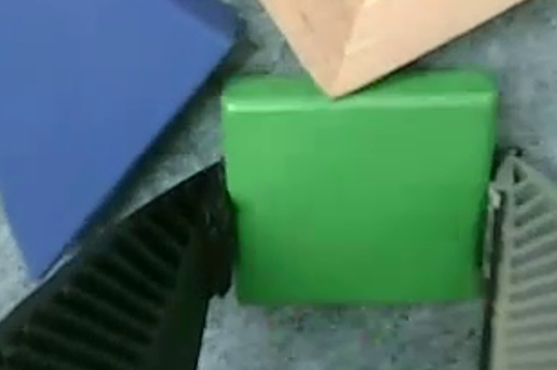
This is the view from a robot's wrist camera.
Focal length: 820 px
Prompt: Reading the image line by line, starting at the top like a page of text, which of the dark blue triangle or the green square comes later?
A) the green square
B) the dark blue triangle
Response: A

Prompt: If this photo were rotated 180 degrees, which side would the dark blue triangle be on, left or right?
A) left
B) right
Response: B

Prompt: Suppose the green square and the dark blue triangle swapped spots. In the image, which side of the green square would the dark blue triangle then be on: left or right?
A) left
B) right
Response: B

